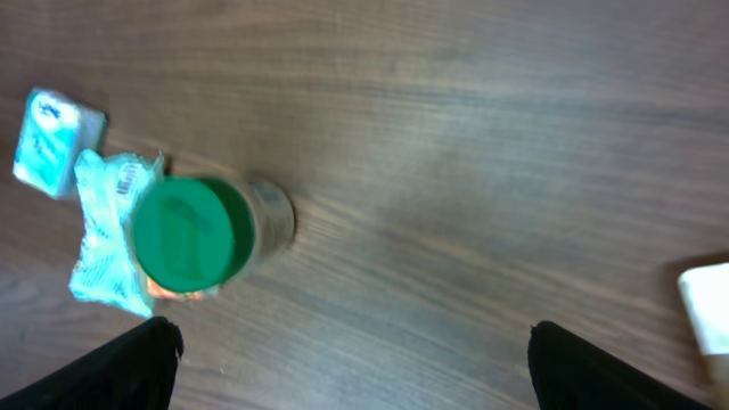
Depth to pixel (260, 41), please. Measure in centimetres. roughly 27.2 centimetres
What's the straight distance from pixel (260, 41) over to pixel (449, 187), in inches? roughly 6.9 inches
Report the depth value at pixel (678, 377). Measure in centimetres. roughly 22.1 centimetres
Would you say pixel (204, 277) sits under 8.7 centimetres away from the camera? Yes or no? no
